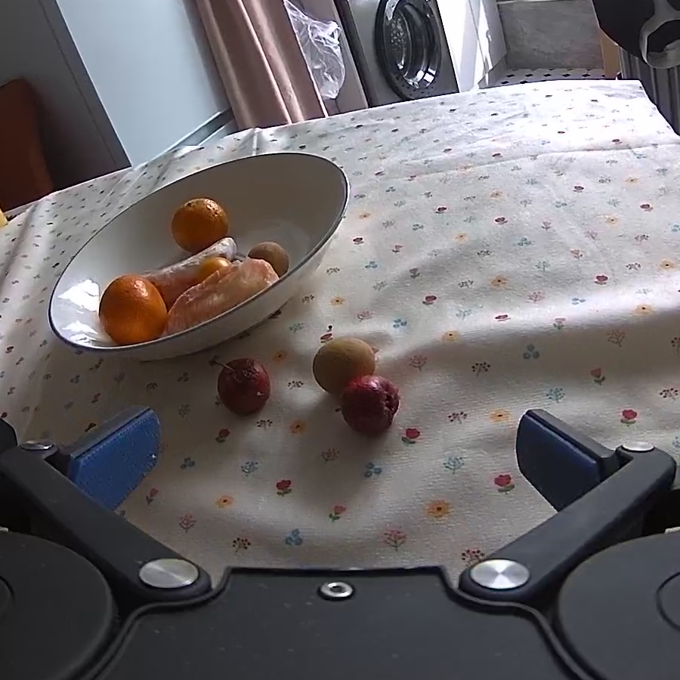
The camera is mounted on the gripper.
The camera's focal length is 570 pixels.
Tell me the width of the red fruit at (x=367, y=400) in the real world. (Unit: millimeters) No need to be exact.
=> 23 mm.
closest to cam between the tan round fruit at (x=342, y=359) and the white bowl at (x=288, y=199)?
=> The tan round fruit.
